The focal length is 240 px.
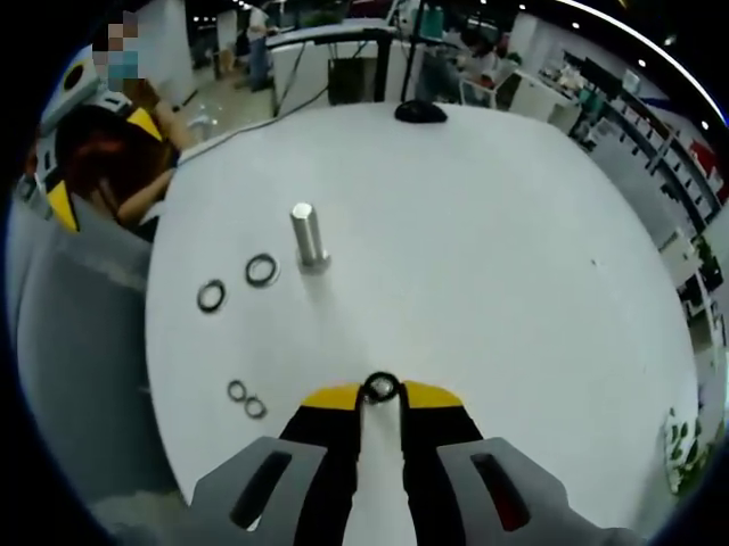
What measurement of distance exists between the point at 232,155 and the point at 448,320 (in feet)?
1.274

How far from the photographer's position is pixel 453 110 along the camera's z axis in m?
0.447

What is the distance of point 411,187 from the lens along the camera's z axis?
11.15 inches

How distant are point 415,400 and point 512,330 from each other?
0.166 m

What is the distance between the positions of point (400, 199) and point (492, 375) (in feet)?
0.694

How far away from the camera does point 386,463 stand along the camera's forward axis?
14.3cm

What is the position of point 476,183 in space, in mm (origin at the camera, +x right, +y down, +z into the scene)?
(148, -135, 304)

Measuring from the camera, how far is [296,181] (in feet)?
0.903

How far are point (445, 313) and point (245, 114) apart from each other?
3016 mm

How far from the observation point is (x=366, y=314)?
201 millimetres

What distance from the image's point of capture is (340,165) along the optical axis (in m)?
0.295

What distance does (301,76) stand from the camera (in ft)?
4.567

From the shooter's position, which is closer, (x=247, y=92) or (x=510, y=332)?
(x=510, y=332)

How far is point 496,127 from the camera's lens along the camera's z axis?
435 mm

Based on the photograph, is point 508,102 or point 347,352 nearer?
point 347,352

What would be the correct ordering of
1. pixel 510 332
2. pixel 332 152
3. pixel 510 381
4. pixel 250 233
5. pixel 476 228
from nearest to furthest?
pixel 510 381 → pixel 510 332 → pixel 250 233 → pixel 476 228 → pixel 332 152

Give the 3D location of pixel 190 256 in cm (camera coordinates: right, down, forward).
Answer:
(-20.4, -2.4, 21.4)
